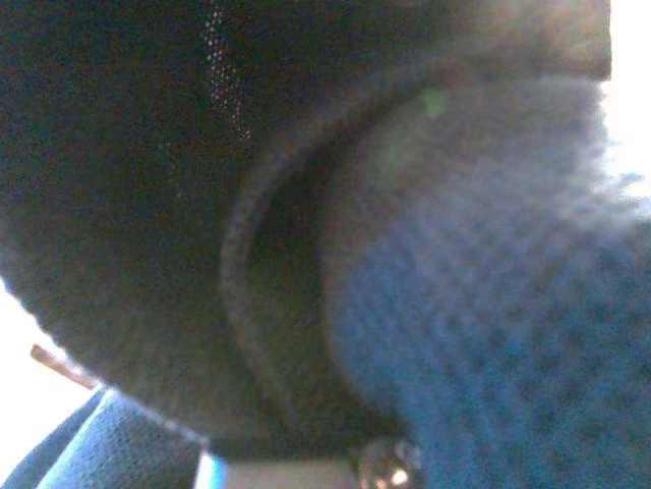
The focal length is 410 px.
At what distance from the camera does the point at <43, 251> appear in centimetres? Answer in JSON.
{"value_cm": 6.3}
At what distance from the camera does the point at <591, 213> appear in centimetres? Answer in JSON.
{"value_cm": 5.0}
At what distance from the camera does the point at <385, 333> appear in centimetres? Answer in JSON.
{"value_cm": 6.4}
